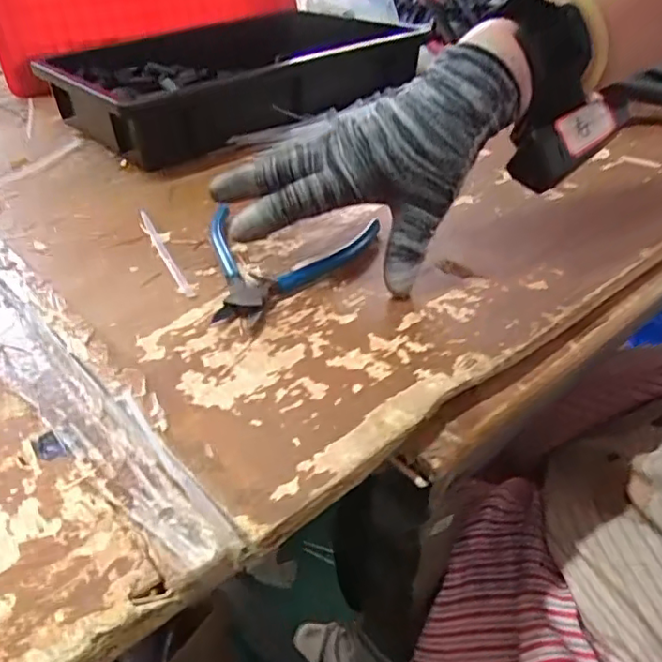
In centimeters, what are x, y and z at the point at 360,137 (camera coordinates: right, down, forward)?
(1.6, -11.2, 35.6)

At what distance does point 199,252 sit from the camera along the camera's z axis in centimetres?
41.3

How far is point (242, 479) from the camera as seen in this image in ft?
0.806

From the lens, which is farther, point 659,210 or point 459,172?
point 659,210

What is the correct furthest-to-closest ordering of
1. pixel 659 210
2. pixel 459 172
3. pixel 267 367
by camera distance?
pixel 659 210 → pixel 459 172 → pixel 267 367

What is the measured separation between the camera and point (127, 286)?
37.6 centimetres

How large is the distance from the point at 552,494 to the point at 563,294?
17.1 cm

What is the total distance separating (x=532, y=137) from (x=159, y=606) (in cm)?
31.2

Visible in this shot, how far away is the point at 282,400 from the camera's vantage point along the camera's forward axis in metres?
0.289

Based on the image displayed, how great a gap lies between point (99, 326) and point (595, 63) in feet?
1.054

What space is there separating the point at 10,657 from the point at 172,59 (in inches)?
26.47

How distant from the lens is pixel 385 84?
65.5 cm

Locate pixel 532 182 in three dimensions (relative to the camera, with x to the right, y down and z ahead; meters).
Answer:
(0.116, -0.085, 0.362)

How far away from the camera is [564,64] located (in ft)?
1.150

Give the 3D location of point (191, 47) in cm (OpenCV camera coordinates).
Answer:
(-16.4, -32.7, 70.1)

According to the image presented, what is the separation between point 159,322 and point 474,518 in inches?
10.09

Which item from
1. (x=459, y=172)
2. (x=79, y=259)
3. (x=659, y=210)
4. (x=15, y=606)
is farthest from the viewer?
(x=659, y=210)

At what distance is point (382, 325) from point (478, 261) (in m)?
0.104

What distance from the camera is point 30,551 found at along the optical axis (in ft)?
0.677

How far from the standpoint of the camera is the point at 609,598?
1.124ft

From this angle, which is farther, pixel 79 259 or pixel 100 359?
pixel 79 259

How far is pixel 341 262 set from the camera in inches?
15.35

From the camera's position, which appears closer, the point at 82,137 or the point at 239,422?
the point at 239,422
